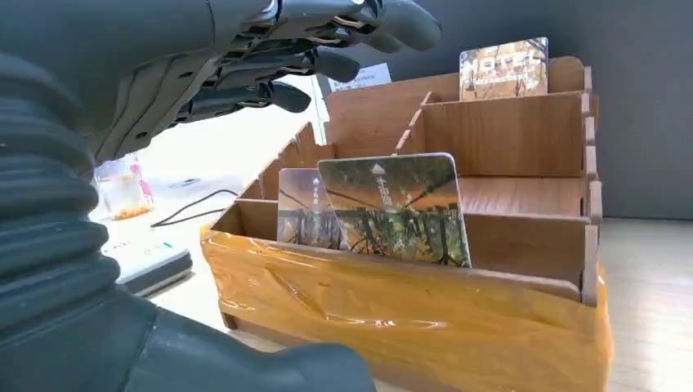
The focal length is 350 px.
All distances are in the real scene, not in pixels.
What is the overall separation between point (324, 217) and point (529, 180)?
0.130 m

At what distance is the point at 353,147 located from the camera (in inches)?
12.06

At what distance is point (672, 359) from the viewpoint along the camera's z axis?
0.520 ft

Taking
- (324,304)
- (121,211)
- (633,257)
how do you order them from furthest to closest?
(121,211), (633,257), (324,304)

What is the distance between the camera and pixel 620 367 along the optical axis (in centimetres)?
15.8

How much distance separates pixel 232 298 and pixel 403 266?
12.1 centimetres

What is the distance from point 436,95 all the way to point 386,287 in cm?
16.1

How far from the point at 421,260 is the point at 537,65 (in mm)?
155

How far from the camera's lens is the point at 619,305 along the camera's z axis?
0.197 m

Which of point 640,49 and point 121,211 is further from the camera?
point 121,211

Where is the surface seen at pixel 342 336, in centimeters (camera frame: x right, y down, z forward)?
(-0.5, 6.7, 17.0)

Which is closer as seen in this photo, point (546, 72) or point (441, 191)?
point (441, 191)

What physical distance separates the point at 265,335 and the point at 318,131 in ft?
0.581

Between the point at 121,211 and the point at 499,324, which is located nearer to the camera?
the point at 499,324

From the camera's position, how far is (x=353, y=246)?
0.499 feet

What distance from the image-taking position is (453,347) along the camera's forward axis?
0.139 m

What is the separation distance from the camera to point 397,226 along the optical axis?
13.3cm

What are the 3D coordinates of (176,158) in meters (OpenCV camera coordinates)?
(-0.443, -0.100, 0.874)

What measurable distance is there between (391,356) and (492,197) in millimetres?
113

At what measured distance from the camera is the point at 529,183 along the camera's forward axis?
0.213 m

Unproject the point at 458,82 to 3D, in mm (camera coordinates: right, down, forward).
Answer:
(74, -81, 242)

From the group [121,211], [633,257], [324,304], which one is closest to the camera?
[324,304]

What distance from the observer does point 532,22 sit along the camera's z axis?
0.778 ft
